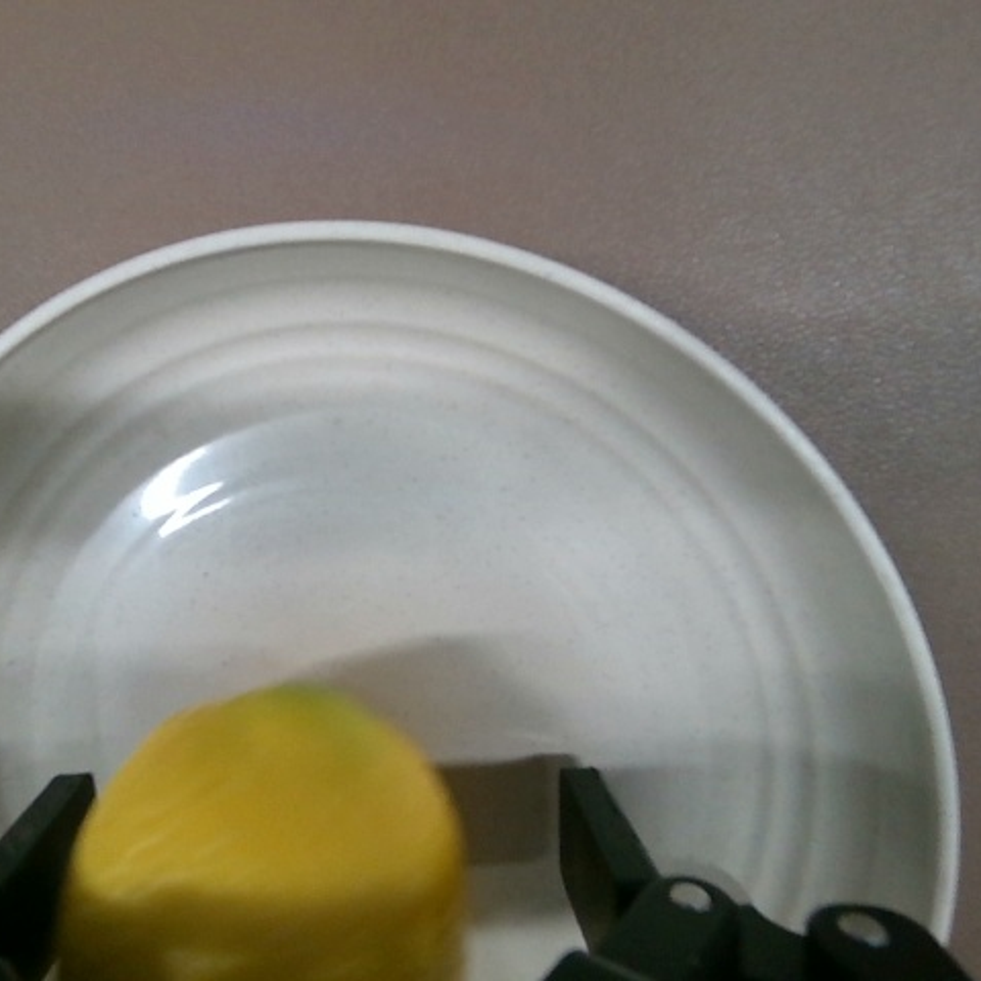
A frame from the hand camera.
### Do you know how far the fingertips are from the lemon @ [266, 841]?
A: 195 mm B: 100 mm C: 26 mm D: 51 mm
D

